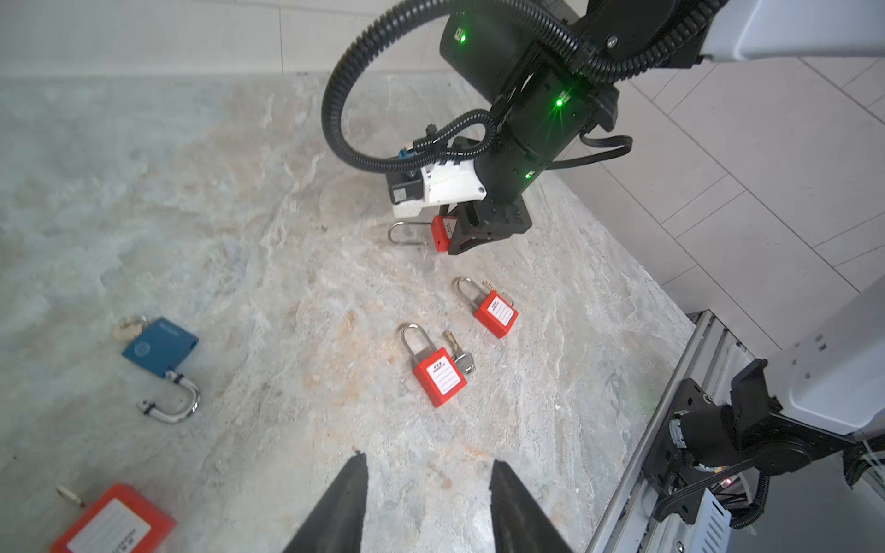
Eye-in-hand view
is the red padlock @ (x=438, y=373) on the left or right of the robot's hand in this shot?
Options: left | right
right

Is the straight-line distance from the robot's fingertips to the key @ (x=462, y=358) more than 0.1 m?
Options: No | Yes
Yes

